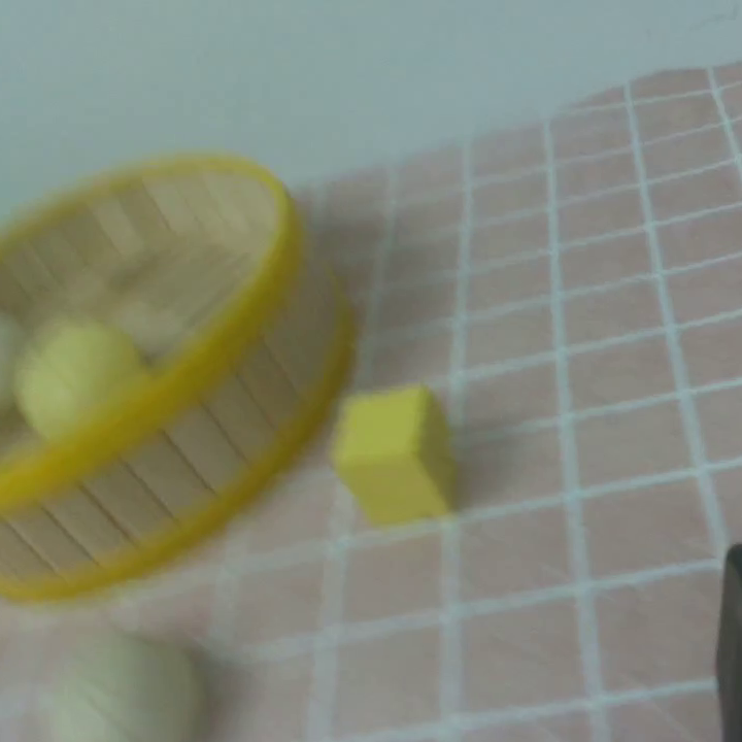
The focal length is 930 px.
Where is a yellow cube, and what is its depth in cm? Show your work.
Location: (392, 454)
Edges: (381, 393), (404, 522)
Size in the image = √((404 − 381)² + (522 − 393)²) = 131 px
Physical size ≈ 4.8 cm
Depth = focal length × physical size ÷ size in the image = 930 × 4.8 ÷ 131 = 34.1 cm
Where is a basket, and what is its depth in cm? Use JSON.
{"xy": [167, 250], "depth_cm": 47.6}
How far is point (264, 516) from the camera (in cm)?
36.7
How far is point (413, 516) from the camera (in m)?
0.342
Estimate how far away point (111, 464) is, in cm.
34.1
